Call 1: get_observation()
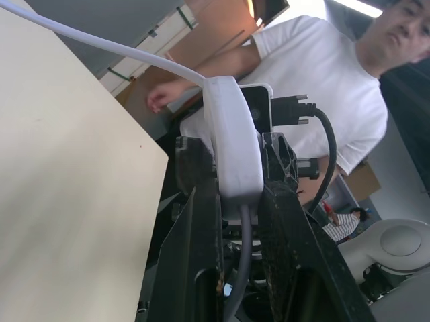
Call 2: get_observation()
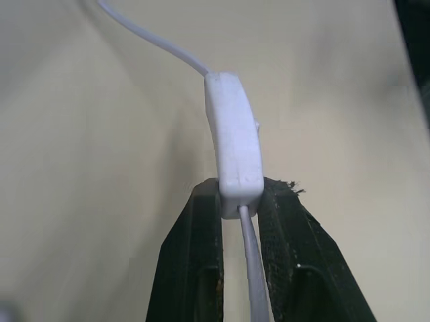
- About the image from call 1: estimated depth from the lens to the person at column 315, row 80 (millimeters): 775
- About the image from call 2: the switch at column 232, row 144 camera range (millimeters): 88
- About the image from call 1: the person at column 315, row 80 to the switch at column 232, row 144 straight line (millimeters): 782
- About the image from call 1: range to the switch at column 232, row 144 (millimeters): 88
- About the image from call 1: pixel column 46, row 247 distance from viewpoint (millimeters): 264
